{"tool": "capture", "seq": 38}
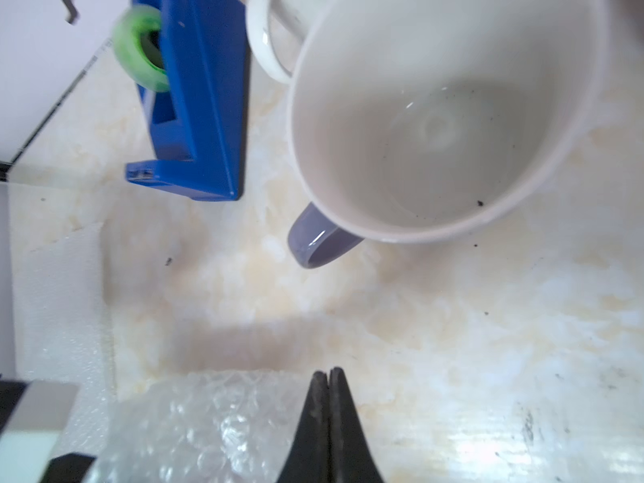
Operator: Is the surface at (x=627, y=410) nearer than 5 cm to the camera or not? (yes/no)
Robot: No.
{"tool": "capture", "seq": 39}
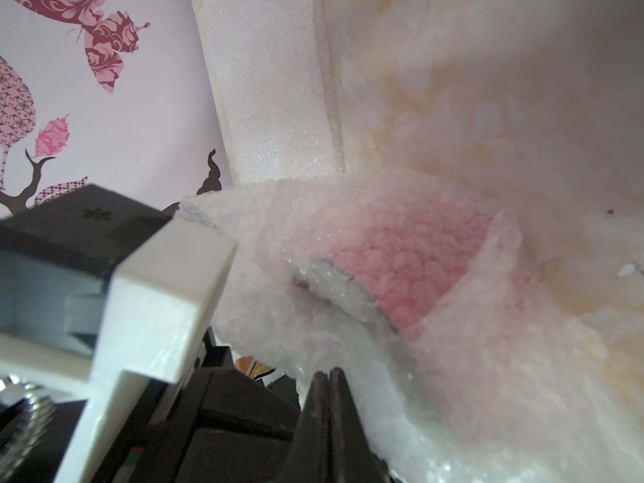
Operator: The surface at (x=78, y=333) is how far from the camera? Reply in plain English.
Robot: The depth is 6.3 cm.
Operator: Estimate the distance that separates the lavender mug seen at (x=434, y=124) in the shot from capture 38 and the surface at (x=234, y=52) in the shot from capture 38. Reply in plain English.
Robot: Close to 17.1 cm.
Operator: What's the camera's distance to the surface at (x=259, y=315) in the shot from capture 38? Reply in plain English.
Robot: 22.9 cm or so.
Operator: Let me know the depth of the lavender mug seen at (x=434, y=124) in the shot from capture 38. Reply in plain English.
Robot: 15.7 cm, roughly.
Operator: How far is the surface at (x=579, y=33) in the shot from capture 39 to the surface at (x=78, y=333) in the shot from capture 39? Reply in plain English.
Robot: Estimated: 17.8 cm.
